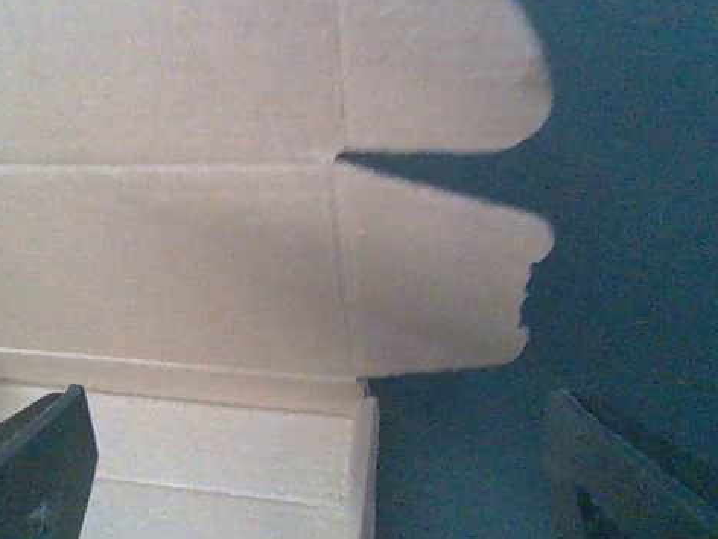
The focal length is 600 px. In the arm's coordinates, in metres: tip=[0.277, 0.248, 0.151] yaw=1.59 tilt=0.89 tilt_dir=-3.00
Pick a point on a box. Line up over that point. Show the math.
Box: at (207, 318)
Going straight down, the gripper lands at: (370, 458)
Error right in the image: about -0.043 m
Error up in the image: about 0.037 m
Image right, in the arm's axes = (cos(yaw), sin(yaw)) = (cos(1.59), sin(1.59)) = (-0.019, 1.000)
Image up, in the arm's axes = (-sin(yaw), cos(yaw)) = (-1.000, -0.019)
Move = error right * image right + error up * image up = -0.043 * (-0.019, 1.000) + 0.037 * (-1.000, -0.019) = (-0.036, -0.044) m
Target = tip + move = (0.277, 0.248) + (-0.036, -0.044) = (0.241, 0.204) m
Distance to move = sqrt((-0.036)^2 + (-0.044)^2) = 0.057 m
Lined up before the move (within 0.02 m)? 0.057 >= 0.02, so no
